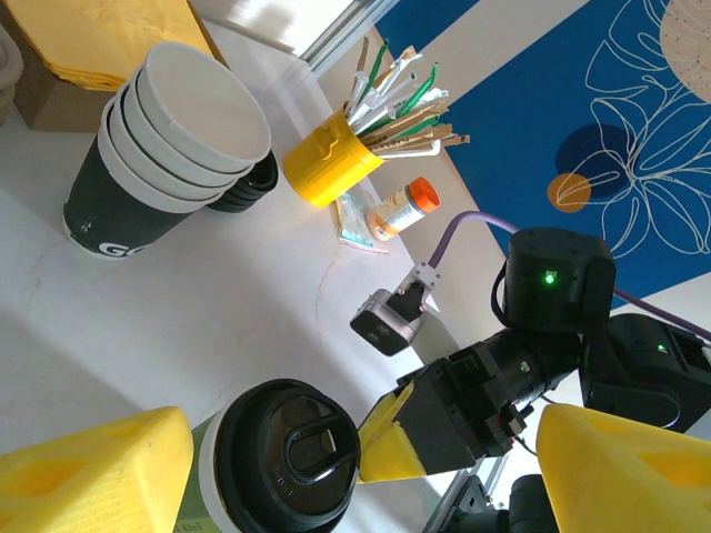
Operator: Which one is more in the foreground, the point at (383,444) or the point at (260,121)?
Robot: The point at (383,444).
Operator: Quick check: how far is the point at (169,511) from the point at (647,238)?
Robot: 716 millimetres.
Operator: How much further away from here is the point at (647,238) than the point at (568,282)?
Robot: 337 millimetres.
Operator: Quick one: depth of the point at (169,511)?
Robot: 85 millimetres.
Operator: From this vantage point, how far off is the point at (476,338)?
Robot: 775 millimetres.
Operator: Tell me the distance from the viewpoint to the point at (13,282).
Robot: 283 millimetres.
